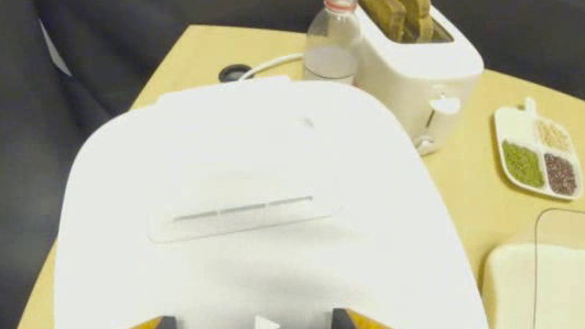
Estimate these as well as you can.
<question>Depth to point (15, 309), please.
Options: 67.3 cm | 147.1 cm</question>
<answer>67.3 cm</answer>
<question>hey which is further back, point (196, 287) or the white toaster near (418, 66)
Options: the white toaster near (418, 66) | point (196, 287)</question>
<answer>the white toaster near (418, 66)</answer>
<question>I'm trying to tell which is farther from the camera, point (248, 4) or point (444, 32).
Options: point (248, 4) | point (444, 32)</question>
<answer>point (248, 4)</answer>
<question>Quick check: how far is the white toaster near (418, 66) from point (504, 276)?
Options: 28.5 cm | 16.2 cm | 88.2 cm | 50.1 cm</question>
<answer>28.5 cm</answer>
